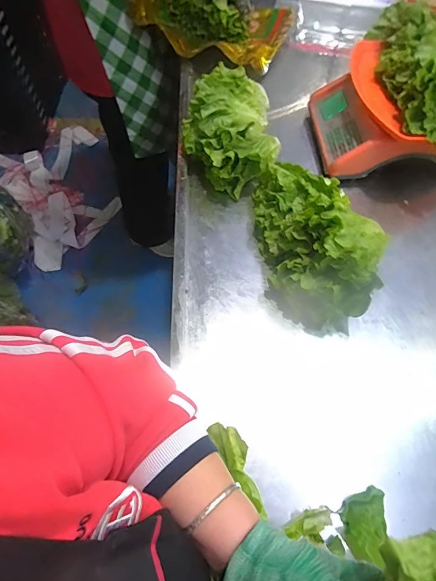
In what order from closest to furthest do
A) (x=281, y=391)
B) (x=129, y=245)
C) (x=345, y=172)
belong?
1. (x=281, y=391)
2. (x=345, y=172)
3. (x=129, y=245)

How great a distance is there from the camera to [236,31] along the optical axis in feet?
3.25

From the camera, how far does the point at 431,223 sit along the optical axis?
27.67 inches

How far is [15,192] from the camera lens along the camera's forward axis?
5.978 ft

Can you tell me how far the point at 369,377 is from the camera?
0.54 m

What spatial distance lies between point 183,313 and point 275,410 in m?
0.20

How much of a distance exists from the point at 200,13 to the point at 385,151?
65.1cm

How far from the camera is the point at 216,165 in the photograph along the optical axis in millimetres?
663

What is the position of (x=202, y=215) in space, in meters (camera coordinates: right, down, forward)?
(-0.027, -0.138, 0.695)

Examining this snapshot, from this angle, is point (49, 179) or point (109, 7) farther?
point (49, 179)

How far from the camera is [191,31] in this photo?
1020mm

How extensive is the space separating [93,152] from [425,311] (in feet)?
6.26

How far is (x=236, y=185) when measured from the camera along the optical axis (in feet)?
2.29

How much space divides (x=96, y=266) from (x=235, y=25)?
1098mm

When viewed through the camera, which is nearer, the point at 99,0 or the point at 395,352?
the point at 395,352

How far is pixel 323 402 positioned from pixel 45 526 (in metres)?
0.44

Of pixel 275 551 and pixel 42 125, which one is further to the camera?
pixel 42 125

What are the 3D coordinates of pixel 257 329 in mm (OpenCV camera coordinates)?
(63, 63, 575)

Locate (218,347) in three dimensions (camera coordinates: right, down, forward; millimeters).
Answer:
(2, 90, 562)

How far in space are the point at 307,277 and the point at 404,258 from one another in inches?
9.24

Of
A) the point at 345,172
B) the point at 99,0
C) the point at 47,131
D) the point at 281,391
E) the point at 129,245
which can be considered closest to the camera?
the point at 281,391

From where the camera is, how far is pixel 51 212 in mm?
1814

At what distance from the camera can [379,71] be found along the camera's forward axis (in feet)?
2.32
